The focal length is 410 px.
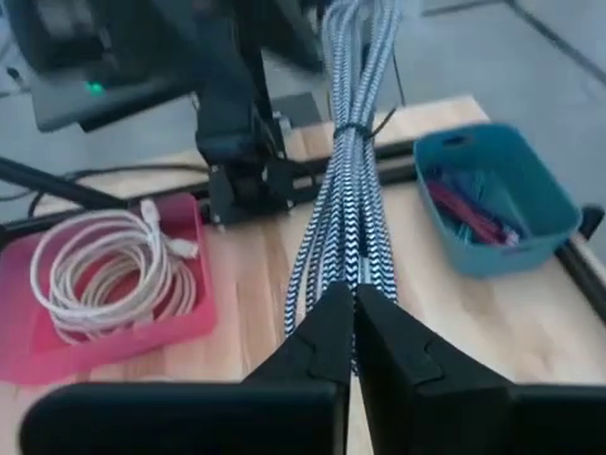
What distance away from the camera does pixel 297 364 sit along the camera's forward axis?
6.4 cm

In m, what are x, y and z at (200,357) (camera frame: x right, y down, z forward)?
(-0.121, 0.152, 0.487)

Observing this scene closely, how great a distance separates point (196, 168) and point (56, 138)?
2026mm

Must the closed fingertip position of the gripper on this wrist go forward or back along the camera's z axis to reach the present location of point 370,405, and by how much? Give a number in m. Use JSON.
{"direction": "back", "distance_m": 0.024}

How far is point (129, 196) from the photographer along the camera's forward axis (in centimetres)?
67.2

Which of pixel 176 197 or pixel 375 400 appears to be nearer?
pixel 375 400

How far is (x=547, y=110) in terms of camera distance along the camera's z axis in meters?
2.09

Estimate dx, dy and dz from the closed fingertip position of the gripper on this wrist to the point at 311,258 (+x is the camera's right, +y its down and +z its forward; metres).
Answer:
(-0.010, -0.009, 0.028)

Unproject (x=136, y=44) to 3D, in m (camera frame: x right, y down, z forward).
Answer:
(-0.089, -0.098, 0.222)

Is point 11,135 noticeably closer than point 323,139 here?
No

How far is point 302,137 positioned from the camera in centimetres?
72.5

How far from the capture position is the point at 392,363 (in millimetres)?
69

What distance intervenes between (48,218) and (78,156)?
1761mm

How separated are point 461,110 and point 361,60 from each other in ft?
2.18

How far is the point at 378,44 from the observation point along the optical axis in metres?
0.13

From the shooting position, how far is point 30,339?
52.0 cm

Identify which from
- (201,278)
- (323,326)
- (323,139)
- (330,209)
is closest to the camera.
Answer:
(323,326)

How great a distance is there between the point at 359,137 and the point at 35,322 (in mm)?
564

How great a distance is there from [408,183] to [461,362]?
23.03 inches

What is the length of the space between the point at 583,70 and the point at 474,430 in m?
2.88

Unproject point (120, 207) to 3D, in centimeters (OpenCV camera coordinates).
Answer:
(-25.3, -2.7, 57.8)

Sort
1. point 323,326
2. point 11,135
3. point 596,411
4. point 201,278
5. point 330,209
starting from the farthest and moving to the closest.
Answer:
1. point 11,135
2. point 201,278
3. point 330,209
4. point 323,326
5. point 596,411

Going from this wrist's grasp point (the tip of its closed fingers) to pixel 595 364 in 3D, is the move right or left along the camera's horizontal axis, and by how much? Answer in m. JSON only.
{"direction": "right", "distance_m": 0.294}

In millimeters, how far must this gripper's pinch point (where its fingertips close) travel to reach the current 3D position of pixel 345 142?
50

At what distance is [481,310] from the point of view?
1.571 ft

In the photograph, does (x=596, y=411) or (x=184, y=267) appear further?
(x=184, y=267)

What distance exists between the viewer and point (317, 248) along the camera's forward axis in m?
0.14
